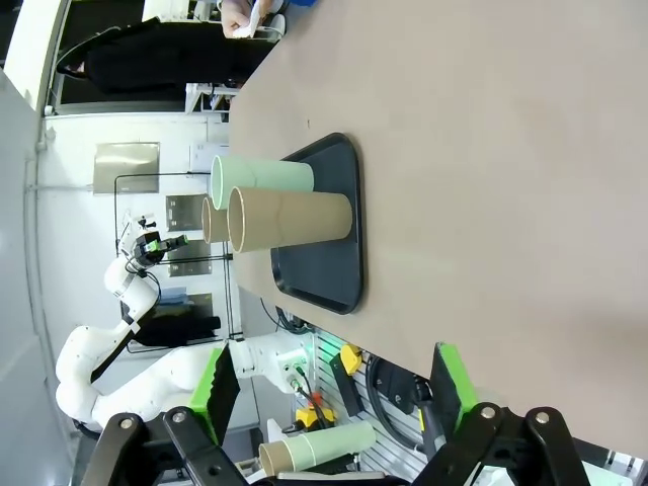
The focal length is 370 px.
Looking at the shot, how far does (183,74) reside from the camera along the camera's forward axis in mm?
2042

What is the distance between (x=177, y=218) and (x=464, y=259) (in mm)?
4112

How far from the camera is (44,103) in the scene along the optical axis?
297.1 cm

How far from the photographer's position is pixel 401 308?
16.95 inches

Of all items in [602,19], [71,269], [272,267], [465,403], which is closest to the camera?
[465,403]

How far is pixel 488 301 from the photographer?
1.034 ft

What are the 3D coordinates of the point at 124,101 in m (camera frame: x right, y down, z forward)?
(-2.398, -1.763, 3.579)

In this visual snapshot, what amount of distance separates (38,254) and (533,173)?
4427 millimetres

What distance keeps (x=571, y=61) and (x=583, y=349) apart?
224mm

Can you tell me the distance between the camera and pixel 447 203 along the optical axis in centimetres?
35.3

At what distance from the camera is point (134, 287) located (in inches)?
38.71

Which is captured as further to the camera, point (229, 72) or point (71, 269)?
point (71, 269)

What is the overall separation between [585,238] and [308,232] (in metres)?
0.331

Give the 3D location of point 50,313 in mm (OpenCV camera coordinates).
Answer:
(-3111, 675, 3225)

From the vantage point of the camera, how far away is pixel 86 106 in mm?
3341

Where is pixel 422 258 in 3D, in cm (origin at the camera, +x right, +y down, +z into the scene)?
(10.2, 0.6, 39.3)

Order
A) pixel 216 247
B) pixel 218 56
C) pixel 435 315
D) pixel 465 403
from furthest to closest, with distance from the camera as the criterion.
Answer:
pixel 216 247, pixel 218 56, pixel 435 315, pixel 465 403

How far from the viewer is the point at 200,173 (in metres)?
4.051

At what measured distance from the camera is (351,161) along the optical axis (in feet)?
1.562

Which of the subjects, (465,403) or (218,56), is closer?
(465,403)

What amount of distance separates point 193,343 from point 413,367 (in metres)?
4.123

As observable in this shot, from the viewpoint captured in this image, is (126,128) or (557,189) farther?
(126,128)

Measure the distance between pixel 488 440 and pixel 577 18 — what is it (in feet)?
0.984
